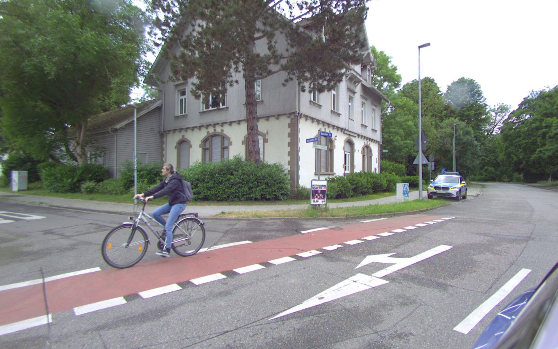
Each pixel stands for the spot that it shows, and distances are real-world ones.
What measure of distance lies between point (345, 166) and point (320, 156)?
4.22 metres

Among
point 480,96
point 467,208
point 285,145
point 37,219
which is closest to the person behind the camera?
point 37,219

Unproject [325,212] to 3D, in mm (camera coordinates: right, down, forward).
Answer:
(1809, 1441, 10443)

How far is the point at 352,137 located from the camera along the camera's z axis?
76.9ft

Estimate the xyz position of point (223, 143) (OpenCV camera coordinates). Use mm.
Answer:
(-3561, -1849, 19855)

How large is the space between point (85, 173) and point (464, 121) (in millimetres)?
54185

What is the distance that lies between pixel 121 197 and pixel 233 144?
284 inches

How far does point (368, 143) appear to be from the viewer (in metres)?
26.6

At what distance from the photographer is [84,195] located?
17.2 metres

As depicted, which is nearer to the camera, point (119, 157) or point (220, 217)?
point (220, 217)

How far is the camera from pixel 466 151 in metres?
47.9

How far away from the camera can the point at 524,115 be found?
234ft

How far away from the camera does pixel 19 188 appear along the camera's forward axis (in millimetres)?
22412

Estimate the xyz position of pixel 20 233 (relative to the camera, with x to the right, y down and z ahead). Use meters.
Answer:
(-6.78, 1.61, 7.66)

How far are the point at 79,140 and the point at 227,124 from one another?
34.5 feet

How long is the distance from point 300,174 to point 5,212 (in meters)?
13.6

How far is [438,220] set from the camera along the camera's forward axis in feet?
31.6

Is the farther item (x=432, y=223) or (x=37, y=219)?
(x=37, y=219)

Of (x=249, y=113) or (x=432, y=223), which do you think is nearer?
(x=432, y=223)

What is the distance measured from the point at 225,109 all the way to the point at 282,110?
4.60m

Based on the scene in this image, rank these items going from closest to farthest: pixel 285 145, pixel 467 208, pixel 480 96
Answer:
pixel 467 208 → pixel 285 145 → pixel 480 96

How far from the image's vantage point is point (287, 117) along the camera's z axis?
16.6 metres

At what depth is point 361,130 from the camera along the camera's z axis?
2472 centimetres
